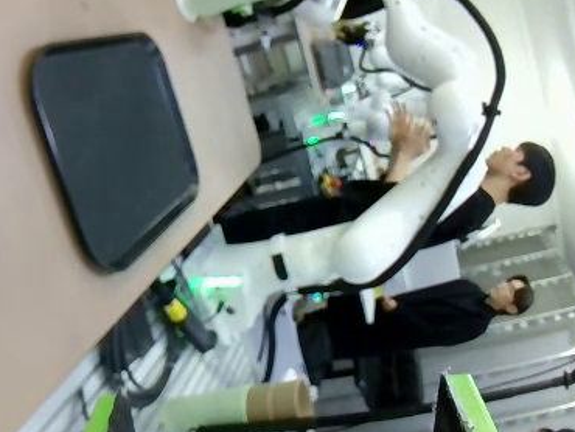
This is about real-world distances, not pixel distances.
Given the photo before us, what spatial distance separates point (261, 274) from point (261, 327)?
29.1cm

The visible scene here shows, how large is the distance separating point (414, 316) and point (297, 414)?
5.522 ft

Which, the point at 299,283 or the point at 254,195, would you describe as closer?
the point at 299,283

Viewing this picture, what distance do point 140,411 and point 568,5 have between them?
160.22 inches

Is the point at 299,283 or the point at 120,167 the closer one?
the point at 120,167

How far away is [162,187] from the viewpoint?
0.775 meters

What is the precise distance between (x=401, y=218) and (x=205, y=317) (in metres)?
0.433

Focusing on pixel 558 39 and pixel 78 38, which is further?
pixel 558 39

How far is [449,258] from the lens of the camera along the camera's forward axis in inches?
96.06

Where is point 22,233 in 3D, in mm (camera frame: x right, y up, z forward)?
(-245, -18, 487)

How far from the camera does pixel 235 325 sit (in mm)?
1189

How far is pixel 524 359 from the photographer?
3.867 metres

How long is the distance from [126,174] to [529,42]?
4.834 metres

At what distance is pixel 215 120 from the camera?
1.026m

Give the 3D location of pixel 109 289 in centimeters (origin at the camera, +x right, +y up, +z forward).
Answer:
(-19.7, -8.3, 60.7)

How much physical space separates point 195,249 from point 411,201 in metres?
0.463

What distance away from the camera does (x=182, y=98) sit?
0.899 meters

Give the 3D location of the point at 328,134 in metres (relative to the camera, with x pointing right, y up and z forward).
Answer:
(0.190, 0.369, 2.564)

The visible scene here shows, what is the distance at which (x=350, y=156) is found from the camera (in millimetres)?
2901

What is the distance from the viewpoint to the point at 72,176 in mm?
575

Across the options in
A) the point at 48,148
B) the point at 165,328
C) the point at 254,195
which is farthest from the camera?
the point at 254,195

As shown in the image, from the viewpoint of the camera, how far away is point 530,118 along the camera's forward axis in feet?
15.690

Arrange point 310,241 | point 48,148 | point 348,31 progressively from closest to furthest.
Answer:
point 48,148
point 310,241
point 348,31
